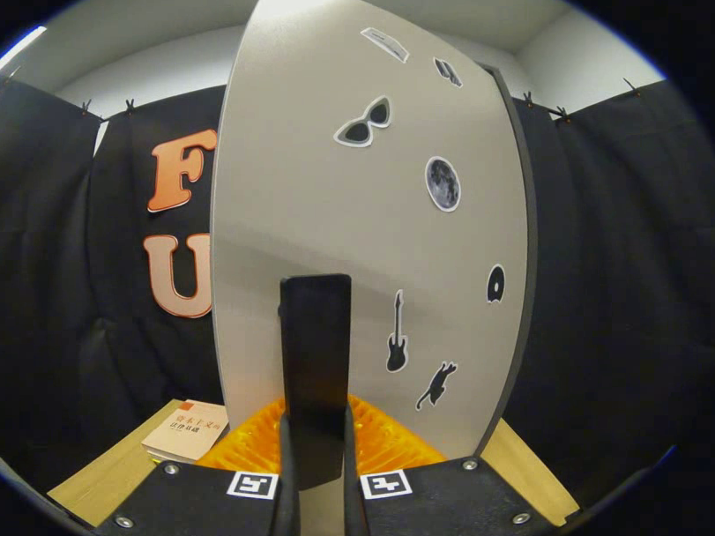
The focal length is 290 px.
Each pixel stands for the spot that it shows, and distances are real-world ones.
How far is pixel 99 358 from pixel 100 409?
250 mm

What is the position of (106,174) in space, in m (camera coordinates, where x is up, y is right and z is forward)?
(0.427, -0.930, 0.727)

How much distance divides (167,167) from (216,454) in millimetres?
960

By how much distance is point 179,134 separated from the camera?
723 millimetres

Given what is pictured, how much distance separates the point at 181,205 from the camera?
0.719m

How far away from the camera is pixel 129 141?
72.5cm

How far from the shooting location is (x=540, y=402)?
2.668ft

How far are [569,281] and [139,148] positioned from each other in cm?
159.5

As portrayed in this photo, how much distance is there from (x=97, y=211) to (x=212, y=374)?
82.0 cm

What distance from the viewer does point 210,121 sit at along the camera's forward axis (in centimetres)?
72.0

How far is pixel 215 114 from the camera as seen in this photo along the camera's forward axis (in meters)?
0.722

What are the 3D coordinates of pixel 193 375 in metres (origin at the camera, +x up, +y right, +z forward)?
(-0.392, -0.509, 0.745)

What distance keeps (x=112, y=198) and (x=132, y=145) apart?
0.245m

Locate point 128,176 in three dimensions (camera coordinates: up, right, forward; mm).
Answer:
(387, -789, 732)

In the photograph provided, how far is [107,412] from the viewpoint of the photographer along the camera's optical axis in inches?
25.41

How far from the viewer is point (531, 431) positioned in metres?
0.813

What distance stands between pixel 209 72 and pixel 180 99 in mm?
230

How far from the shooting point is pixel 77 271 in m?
0.676
